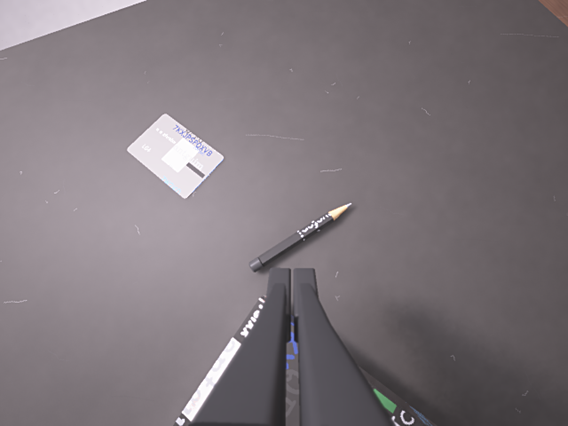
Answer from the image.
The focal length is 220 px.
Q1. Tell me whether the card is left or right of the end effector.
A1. left

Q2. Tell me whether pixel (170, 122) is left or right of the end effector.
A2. left

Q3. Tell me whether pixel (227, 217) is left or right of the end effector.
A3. left

